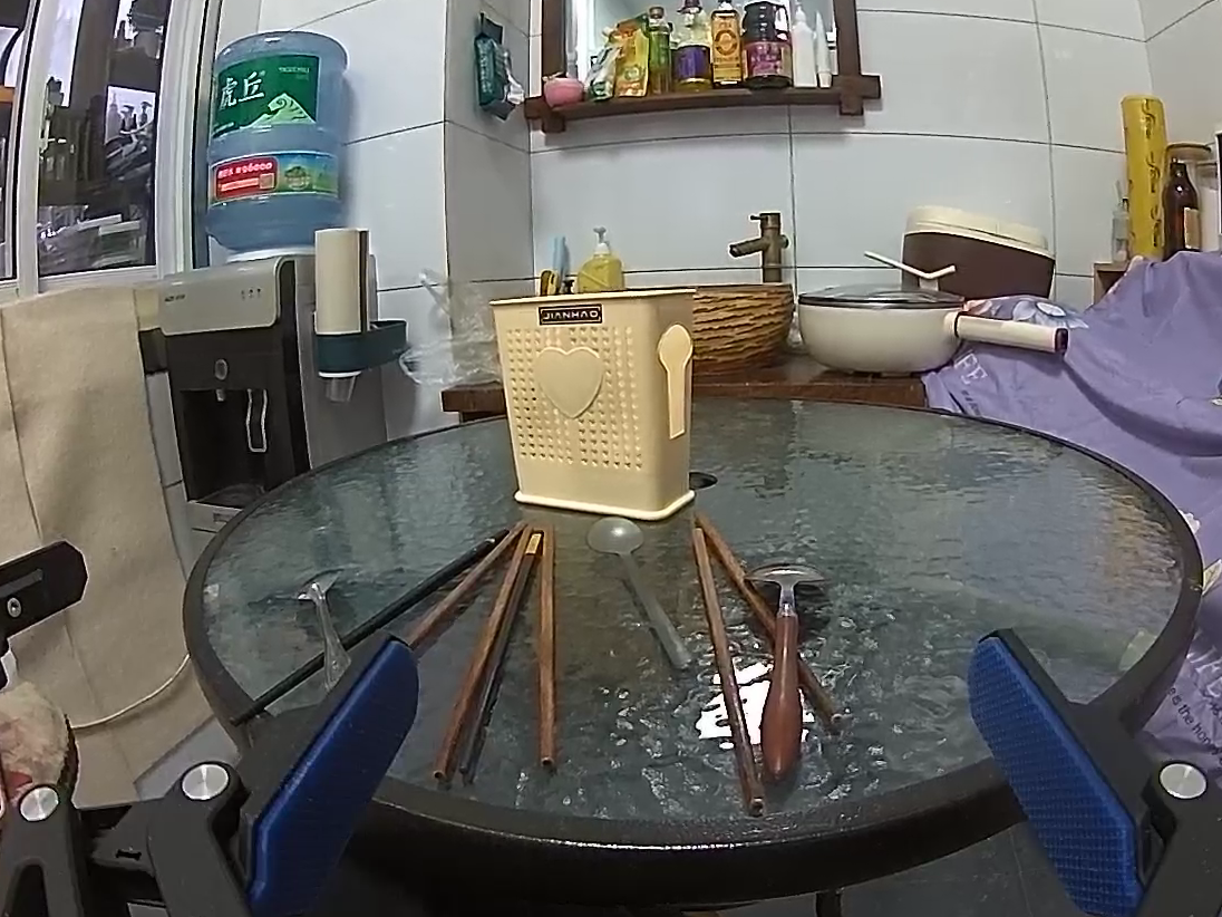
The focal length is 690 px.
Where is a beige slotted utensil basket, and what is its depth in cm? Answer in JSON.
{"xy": [593, 367], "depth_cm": 46.3}
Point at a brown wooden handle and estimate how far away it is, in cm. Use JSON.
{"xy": [779, 730], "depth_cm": 22.7}
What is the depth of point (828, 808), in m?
0.194
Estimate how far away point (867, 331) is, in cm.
101.2
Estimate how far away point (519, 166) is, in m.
1.413
